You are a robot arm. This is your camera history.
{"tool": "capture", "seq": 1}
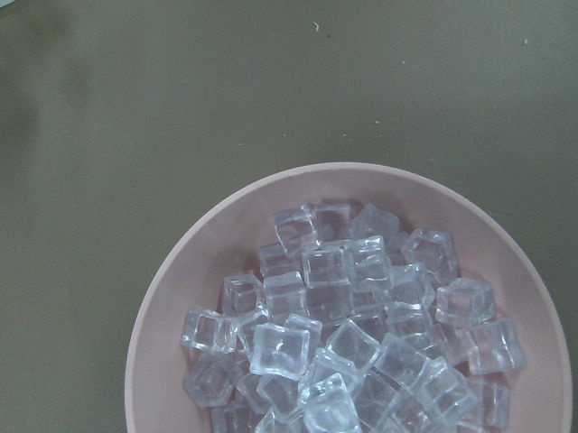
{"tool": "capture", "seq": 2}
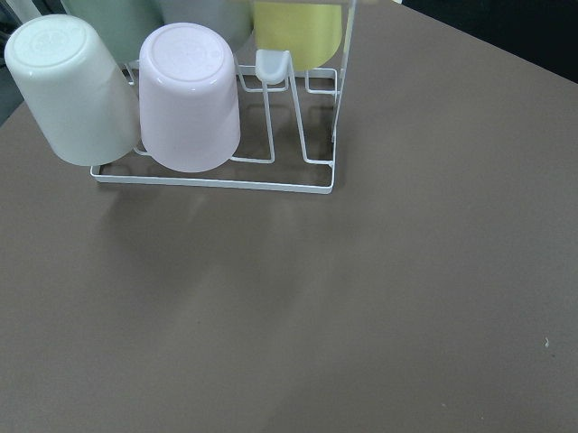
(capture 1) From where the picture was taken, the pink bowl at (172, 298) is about 21.1 centimeters away.
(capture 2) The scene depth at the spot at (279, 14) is 30.1 centimeters.
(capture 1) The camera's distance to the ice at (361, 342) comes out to 22.0 centimeters.
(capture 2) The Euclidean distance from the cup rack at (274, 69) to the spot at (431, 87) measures 24.2 centimeters.
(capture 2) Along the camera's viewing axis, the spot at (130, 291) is 37.0 centimeters out.
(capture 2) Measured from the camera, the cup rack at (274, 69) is 25.2 centimeters away.
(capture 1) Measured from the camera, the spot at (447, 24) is 31.2 centimeters away.
